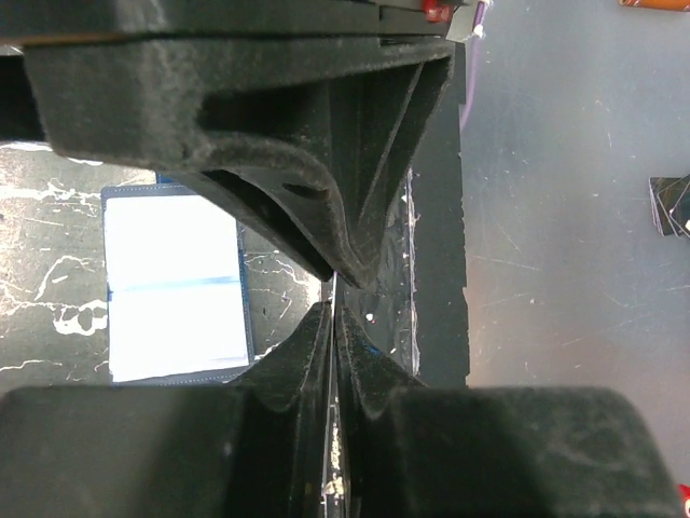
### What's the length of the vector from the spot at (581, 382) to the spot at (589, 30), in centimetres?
38.2 centimetres.

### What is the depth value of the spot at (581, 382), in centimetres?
41.9 centimetres.

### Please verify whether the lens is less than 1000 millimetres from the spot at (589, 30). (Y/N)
Y.

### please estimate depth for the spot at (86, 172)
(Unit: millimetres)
325 millimetres.

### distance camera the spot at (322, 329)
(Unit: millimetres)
113 millimetres.

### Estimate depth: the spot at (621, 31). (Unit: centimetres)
47.6 centimetres.

